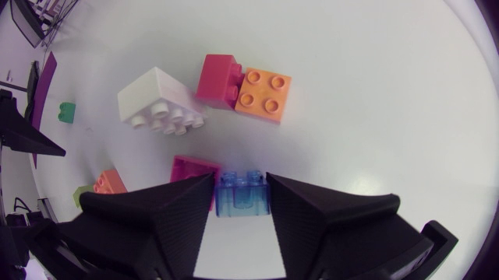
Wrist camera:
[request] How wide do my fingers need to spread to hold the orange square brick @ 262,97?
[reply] about 30 millimetres
